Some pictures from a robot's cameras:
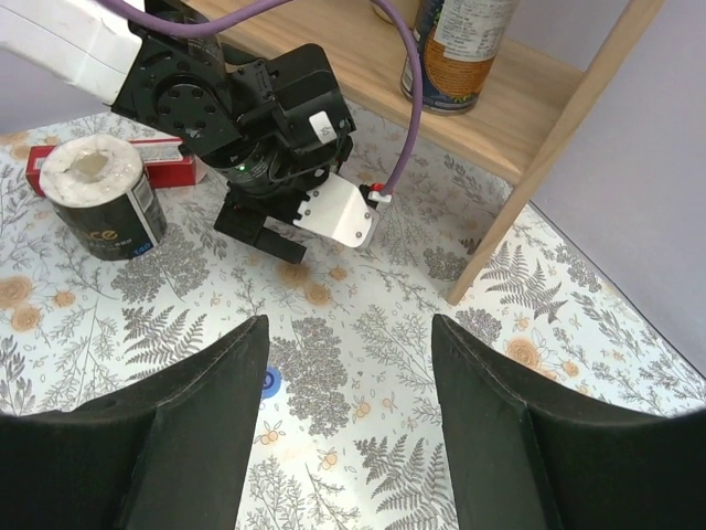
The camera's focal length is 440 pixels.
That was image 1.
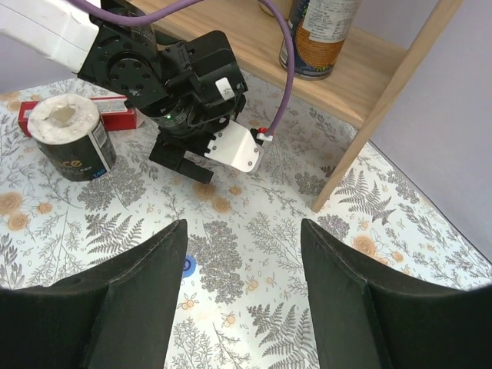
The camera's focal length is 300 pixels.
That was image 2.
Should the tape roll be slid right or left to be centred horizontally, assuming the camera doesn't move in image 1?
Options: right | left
right
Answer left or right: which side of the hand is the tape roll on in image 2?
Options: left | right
left
